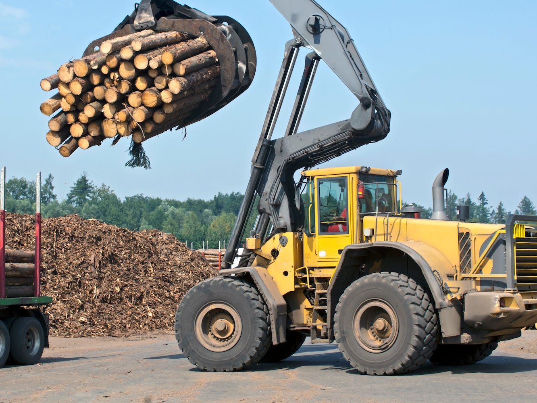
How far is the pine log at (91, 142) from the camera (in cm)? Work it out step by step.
Opposite edges: (78, 145), (104, 137)
Actual span ≈ 42.7 cm
Span in the image = √((104 − 78)² + (145 − 137)²) = 27 px
Focal length ≈ 790 px
Depth = focal length × actual span / span in the image = 790 × 42.7 / 27 = 1249.4 cm
